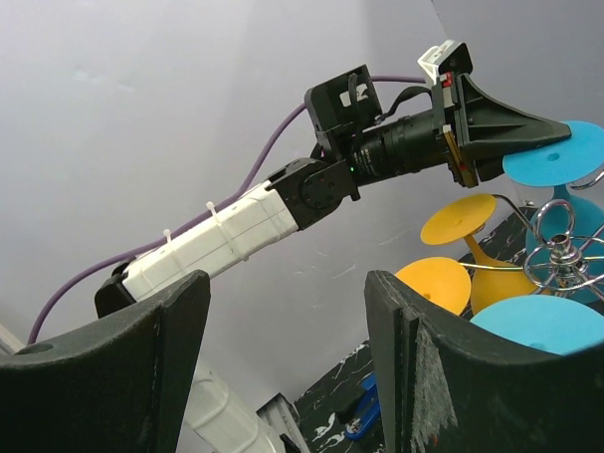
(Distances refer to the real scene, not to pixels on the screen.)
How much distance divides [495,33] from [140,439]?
87.9cm

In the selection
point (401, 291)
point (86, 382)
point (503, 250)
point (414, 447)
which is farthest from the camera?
point (503, 250)

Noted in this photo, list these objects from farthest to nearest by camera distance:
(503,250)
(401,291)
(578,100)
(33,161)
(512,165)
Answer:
(503,250), (578,100), (33,161), (512,165), (401,291)

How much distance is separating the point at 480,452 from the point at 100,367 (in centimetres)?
6.6

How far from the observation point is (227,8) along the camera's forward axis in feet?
2.282

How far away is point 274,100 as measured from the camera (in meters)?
0.743

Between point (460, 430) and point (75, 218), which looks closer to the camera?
point (460, 430)

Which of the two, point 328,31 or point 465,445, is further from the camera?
point 328,31

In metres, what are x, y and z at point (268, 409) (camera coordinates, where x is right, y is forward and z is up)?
(-0.072, 0.824, -0.389)

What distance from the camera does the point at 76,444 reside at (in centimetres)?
6.4

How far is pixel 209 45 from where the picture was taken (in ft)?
2.282

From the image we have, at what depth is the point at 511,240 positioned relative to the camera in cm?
84.2

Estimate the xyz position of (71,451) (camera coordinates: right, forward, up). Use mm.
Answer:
(-38, 63, -37)

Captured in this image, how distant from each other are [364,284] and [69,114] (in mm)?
642

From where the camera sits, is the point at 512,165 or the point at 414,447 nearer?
the point at 414,447

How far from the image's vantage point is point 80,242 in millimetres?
682

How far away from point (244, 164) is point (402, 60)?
0.396 meters

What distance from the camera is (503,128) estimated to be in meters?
0.341

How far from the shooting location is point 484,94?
1.194 ft

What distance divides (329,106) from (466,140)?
13.7cm

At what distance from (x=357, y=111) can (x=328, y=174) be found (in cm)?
7.0

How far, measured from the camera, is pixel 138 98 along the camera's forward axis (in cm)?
67.5

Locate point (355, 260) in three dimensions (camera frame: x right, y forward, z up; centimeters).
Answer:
(11.6, 84.4, -7.3)
